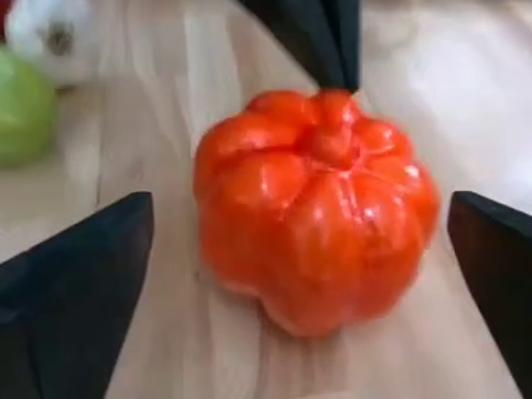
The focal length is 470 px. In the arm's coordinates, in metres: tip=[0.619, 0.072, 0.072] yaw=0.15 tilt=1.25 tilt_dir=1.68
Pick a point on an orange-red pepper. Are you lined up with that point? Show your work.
Orange-red pepper: at (313, 205)
Spot straight below the gripper: (296, 284)
Gap right in the image ≈ 0.003 m
Gap up in the image ≈ 0.014 m
Image right, in the arm's axes = (cos(yaw), sin(yaw)) = (cos(0.15), sin(0.15)) = (0.989, 0.149)
Image up, in the arm's axes = (-sin(yaw), cos(yaw)) = (-0.149, 0.989)
Move = gap right × image right + gap up × image up = 0.003 × (0.989, 0.149) + 0.014 × (-0.149, 0.989) = (0.001, 0.014) m
Goal = tip + move = (0.619, 0.072) + (0.001, 0.014) = (0.620, 0.086) m
Length of the move = √(0.001² + 0.014²) = 0.014 m
Lined up (within 0.02 m)? 0.014 < 0.02, so yes
